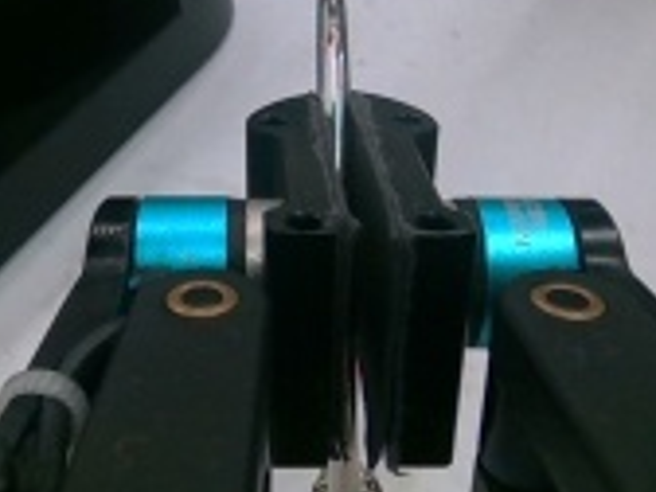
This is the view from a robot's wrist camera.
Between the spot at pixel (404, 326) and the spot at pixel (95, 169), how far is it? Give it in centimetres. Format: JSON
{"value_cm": 22.9}
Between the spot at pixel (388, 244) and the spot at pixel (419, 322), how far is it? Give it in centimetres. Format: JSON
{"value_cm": 0.8}
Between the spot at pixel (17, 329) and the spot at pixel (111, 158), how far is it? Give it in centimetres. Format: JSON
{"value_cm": 7.7}
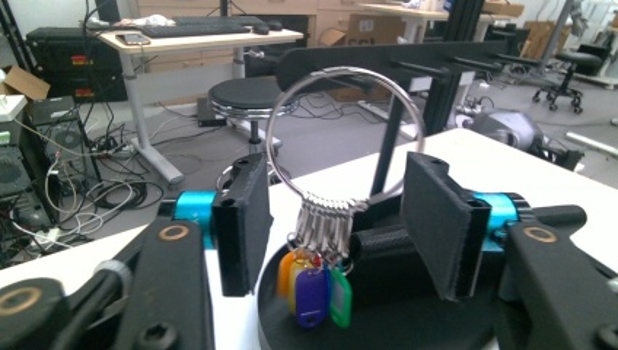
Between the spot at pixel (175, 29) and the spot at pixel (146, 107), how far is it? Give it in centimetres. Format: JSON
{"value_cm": 116.3}
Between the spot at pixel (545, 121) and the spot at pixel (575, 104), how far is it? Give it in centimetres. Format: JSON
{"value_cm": 59.0}
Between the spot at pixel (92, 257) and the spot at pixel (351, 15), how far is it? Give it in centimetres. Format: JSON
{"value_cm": 236.1}
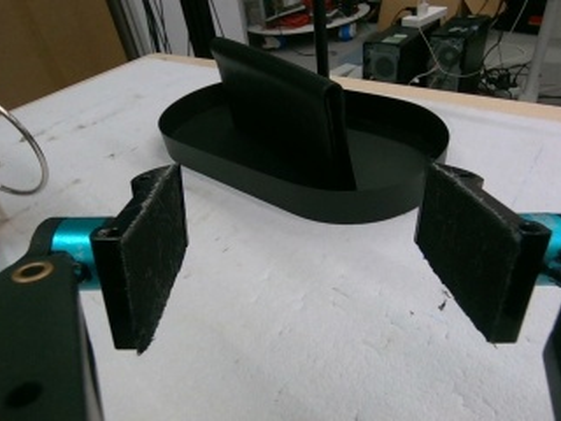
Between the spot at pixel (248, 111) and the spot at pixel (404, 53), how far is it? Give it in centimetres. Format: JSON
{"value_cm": 138.3}
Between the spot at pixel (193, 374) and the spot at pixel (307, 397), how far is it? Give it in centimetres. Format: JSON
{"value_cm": 6.1}
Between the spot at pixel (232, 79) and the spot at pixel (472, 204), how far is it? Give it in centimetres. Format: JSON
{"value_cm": 31.2}
